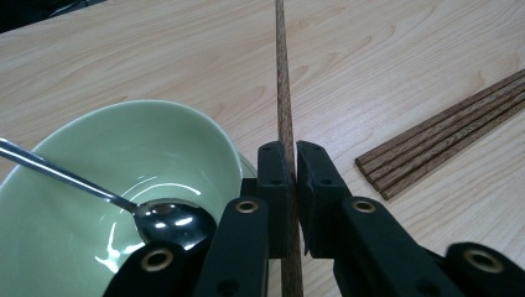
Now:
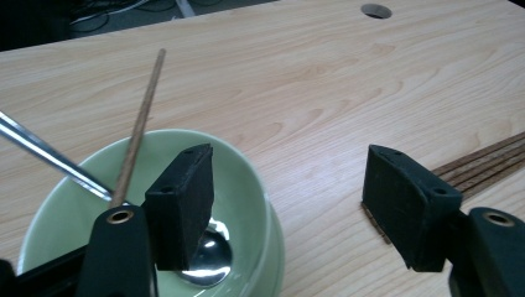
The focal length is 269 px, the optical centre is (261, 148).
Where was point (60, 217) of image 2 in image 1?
[18, 209]
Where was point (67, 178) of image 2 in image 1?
[19, 167]
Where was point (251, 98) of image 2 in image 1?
[230, 63]
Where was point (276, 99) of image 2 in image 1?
[257, 61]
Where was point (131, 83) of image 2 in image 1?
[101, 63]
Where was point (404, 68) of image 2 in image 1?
[395, 11]
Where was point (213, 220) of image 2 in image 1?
[195, 196]
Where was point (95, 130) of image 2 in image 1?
[67, 117]
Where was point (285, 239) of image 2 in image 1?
hidden
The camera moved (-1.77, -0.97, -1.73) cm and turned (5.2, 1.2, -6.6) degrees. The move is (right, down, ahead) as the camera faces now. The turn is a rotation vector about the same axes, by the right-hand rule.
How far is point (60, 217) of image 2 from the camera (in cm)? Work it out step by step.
Same point in image 1: (18, 209)
Lens distortion: small
Without the rotation = (18, 209) rotated by (-5.2, -1.2, 6.6) degrees = (-5, 207)
Parallax in x = -5 − 60 = -65 px
Pixels from centre = -5 − 261 = -266 px
Depth = (focal length × move right − pixels from centre × move ahead) / parallax = (269 × (-1.77) − (-266) × (-1.73)) / (-65) = (-476.13 − 460.18) / (-65) = -936.31 / (-65) = 14.4 cm
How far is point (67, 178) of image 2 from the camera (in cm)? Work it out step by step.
Same point in image 1: (19, 167)
Lens distortion: small
Without the rotation = (19, 167) rotated by (-5.2, -1.2, 6.6) degrees = (5, 163)
Parallax in x = 5 − 67 = -62 px
Pixels from centre = 5 − 261 = -256 px
Depth = (focal length × move right − pixels from centre × move ahead) / parallax = (269 × (-1.77) − (-256) × (-1.73)) / (-62) = (-476.13 − 442.88) / (-62) = -919.01 / (-62) = 14.8 cm
